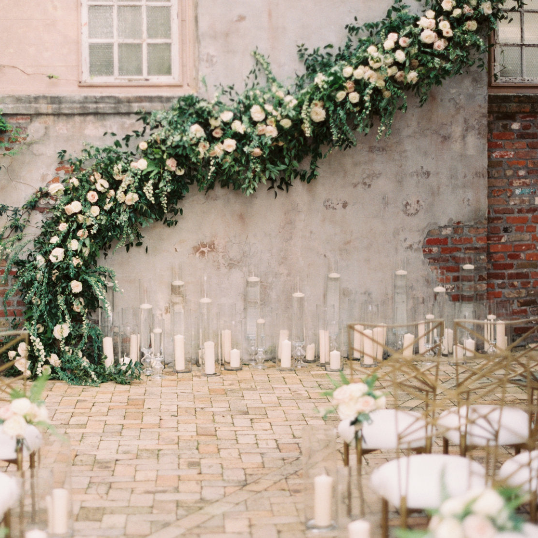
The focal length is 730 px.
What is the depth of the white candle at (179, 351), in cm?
630.1
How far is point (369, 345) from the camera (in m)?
6.516
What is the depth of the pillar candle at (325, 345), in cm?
646.5
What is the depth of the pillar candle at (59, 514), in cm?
321.9
